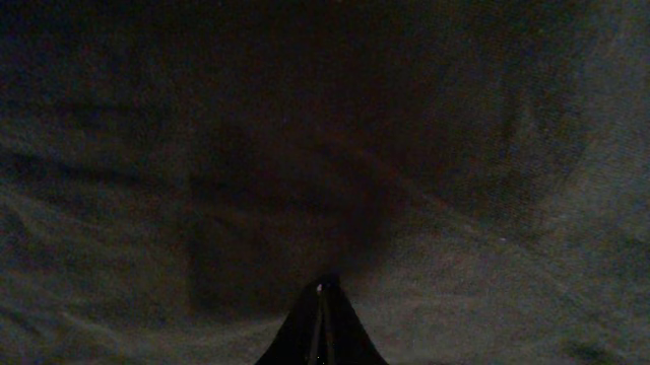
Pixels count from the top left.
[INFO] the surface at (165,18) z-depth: 8.0 centimetres
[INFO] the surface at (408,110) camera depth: 7.9 centimetres
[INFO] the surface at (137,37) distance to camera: 8.2 centimetres
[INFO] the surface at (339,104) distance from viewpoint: 8.1 centimetres
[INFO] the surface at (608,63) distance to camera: 7.1 centimetres
